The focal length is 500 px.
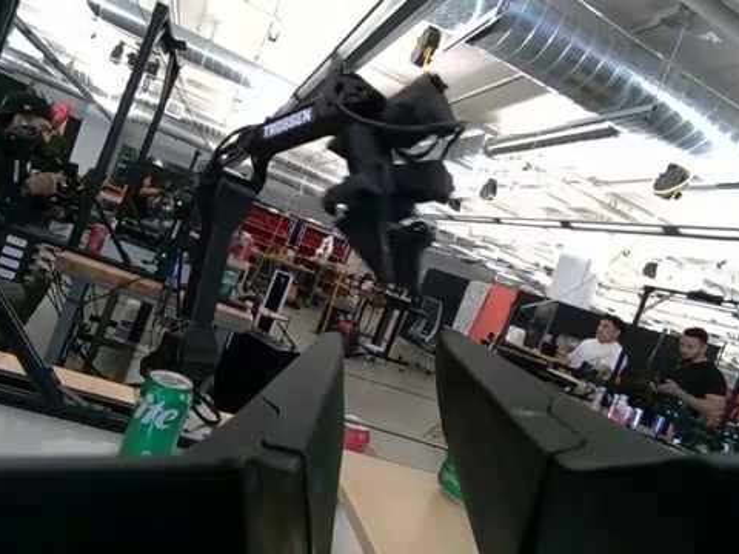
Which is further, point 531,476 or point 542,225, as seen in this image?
point 542,225

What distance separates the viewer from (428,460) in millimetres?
3504

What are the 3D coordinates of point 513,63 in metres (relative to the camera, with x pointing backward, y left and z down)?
(-3.031, -0.855, -1.277)

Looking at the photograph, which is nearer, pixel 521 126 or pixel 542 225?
pixel 521 126

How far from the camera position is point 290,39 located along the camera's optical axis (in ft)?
13.790

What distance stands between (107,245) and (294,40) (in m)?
2.834

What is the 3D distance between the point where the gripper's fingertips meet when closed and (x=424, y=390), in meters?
5.060

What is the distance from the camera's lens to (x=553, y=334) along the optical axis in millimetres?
4839

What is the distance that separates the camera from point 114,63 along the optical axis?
4.618m

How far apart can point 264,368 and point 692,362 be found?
129.00 inches

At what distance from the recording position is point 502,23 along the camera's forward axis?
2759 millimetres

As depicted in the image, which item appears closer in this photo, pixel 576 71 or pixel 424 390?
pixel 576 71

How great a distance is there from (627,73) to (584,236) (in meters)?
2.615

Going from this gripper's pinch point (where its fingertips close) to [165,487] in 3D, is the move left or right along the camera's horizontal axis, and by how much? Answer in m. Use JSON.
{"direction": "left", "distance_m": 0.017}

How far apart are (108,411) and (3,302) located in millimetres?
209

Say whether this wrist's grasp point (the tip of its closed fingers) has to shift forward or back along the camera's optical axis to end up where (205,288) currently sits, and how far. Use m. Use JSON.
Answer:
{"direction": "forward", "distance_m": 0.608}

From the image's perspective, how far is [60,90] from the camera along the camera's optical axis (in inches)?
176.01

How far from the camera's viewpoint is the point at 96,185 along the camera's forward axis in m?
1.992

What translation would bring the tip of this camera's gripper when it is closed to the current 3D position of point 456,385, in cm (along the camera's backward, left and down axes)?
(1.7, -1.3, 0.1)

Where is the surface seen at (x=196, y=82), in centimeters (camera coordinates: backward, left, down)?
(-480.7, 172.1, -193.0)

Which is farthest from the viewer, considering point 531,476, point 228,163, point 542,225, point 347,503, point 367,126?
point 542,225

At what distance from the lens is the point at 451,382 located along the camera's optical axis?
0.312 ft

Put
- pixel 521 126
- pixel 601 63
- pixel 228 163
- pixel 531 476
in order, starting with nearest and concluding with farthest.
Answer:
pixel 531 476, pixel 228 163, pixel 601 63, pixel 521 126

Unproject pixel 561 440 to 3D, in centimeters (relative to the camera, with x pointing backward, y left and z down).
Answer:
(-6.4, -2.4, 2.1)

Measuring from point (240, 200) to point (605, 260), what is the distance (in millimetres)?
5224

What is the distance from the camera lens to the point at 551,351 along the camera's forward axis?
4775 millimetres

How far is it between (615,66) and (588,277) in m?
2.737
